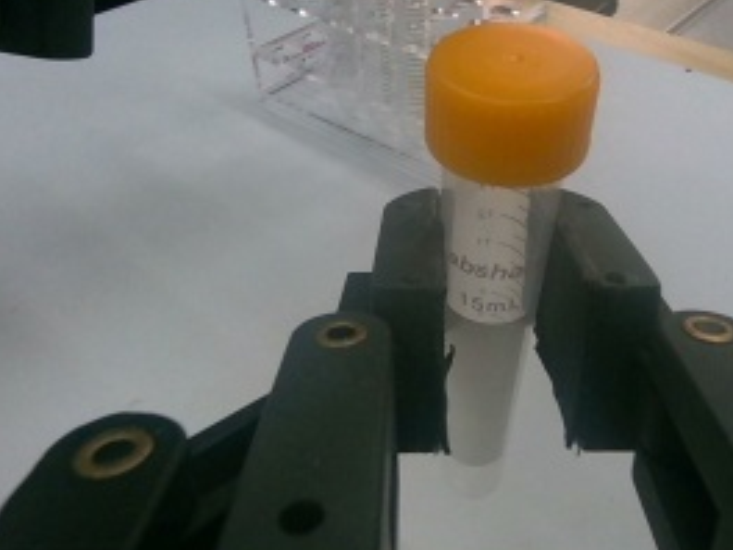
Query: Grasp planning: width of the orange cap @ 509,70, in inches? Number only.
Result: 0.7
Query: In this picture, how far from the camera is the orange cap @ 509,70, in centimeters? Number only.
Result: 6.2
